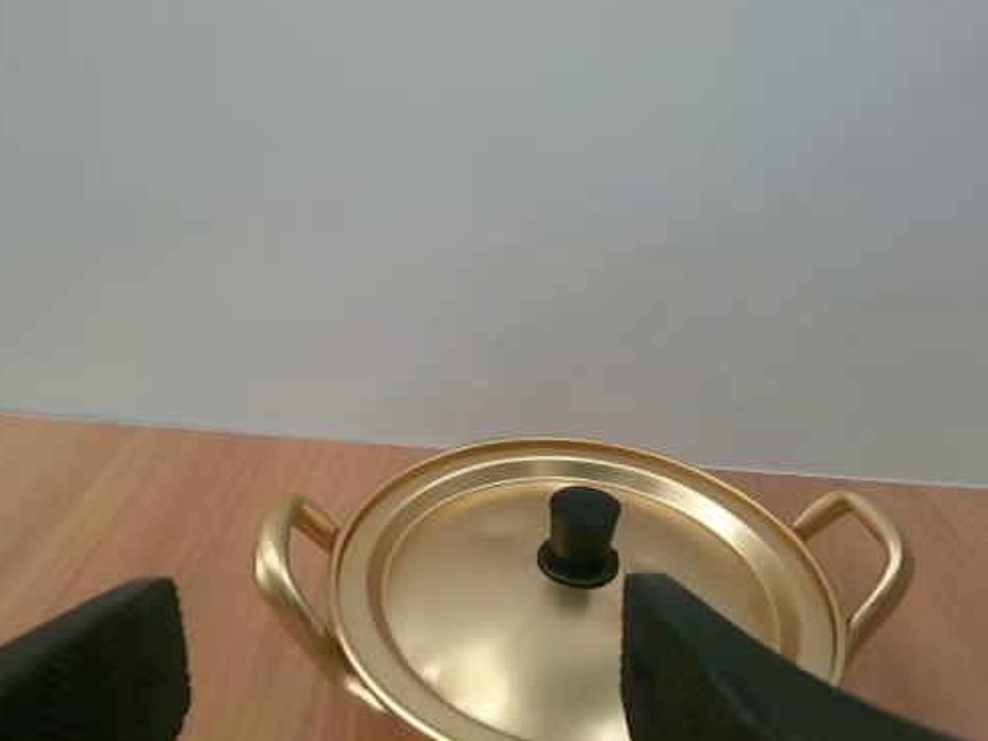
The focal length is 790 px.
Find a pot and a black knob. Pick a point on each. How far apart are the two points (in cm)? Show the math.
Pot: pixel (469, 628), depth ≈ 23.4 cm
Black knob: pixel (578, 558), depth ≈ 24.8 cm
Gap across the image ≈ 3.9 cm
Depth gap = 24.8 - 23.4 = 1.4 cm
Straight-line distance = √(gap across the image² + depth gap²) = √(3.9² + 1.4²) = 4.1 cm
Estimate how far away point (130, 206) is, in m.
0.391
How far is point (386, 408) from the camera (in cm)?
44.4
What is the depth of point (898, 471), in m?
0.452
